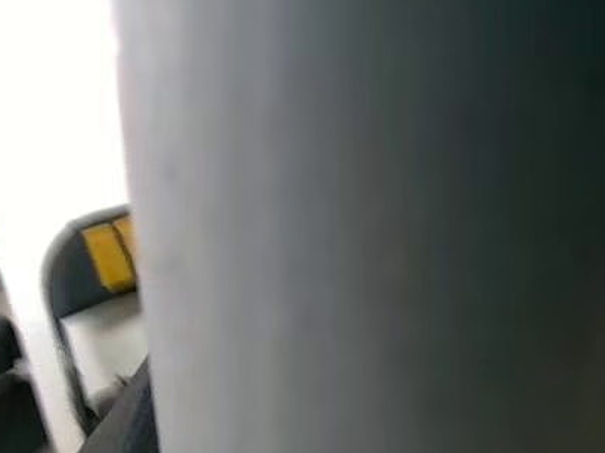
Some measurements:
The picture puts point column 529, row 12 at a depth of 0.047 m.
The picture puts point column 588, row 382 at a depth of 0.063 m.
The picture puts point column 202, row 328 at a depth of 0.071 m.
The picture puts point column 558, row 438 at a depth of 0.066 m.
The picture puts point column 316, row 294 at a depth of 0.061 m.
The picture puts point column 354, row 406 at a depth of 0.066 m.
